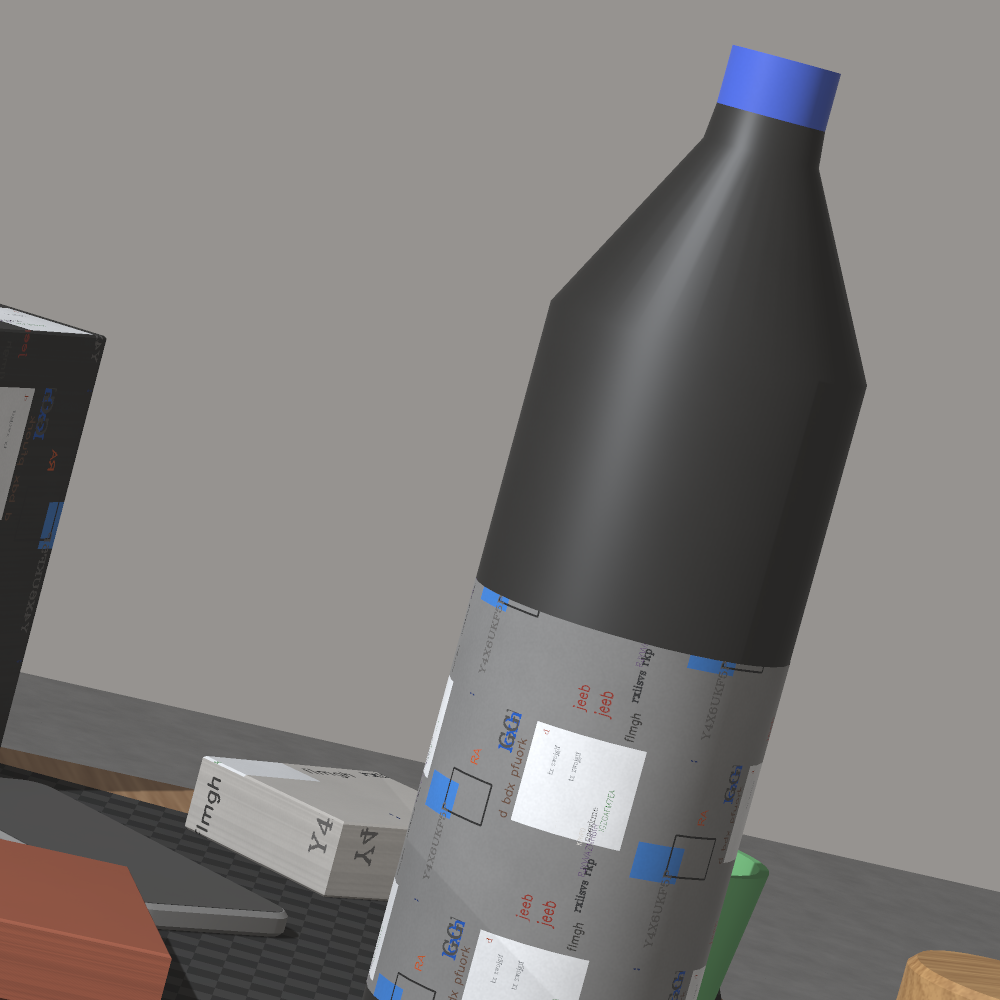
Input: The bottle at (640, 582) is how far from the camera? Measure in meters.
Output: Close to 1.16 metres.
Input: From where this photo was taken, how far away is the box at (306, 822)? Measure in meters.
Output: That's 1.52 metres.
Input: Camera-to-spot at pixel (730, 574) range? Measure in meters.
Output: 1.17 metres, roughly.
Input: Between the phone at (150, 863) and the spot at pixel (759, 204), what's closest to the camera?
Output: The spot at pixel (759, 204), I think.
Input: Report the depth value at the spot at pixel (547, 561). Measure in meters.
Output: About 1.17 metres from the camera.
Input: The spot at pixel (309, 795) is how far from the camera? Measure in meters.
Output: Maybe 1.54 metres.
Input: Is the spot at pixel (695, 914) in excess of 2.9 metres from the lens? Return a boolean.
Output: false
